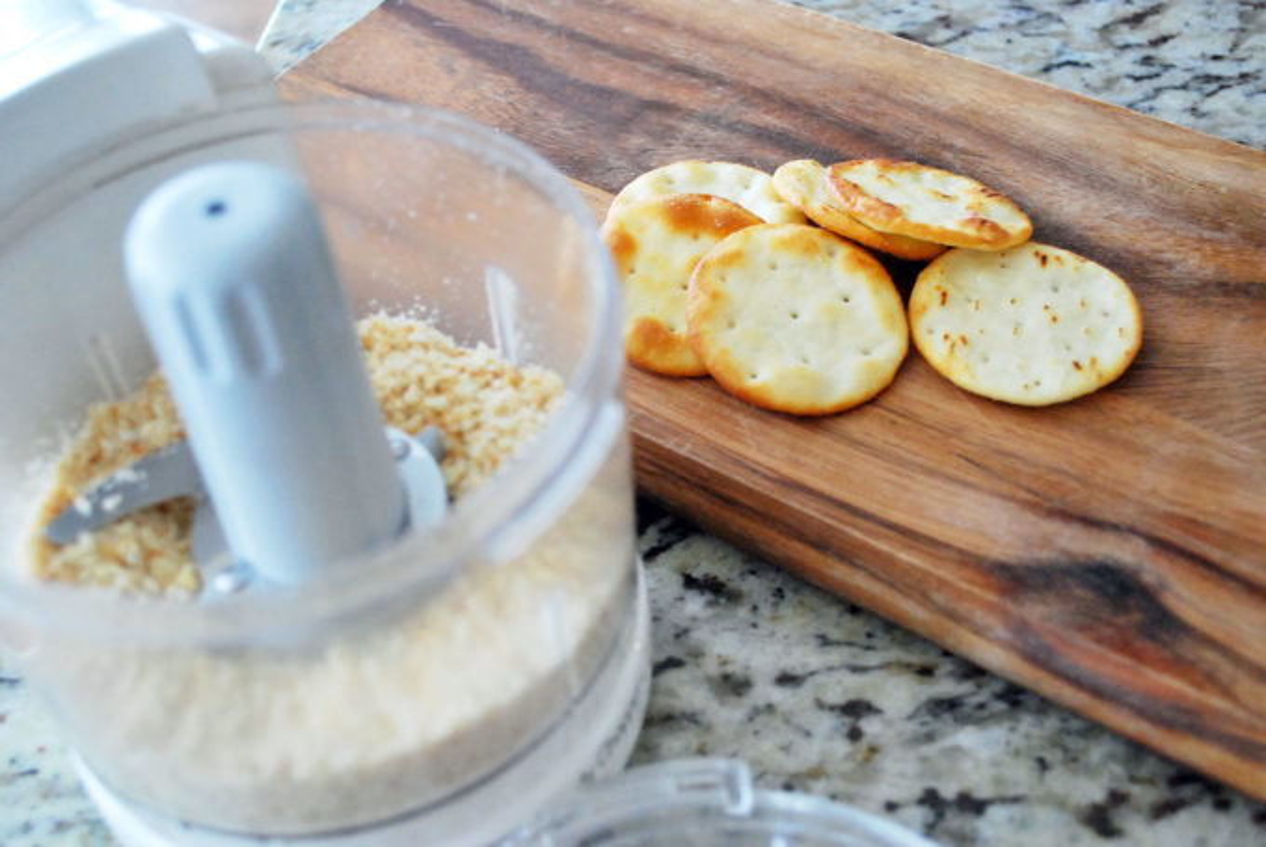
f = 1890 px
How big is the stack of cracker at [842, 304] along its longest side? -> 109 millimeters
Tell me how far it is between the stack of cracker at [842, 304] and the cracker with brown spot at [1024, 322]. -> 38 millimeters
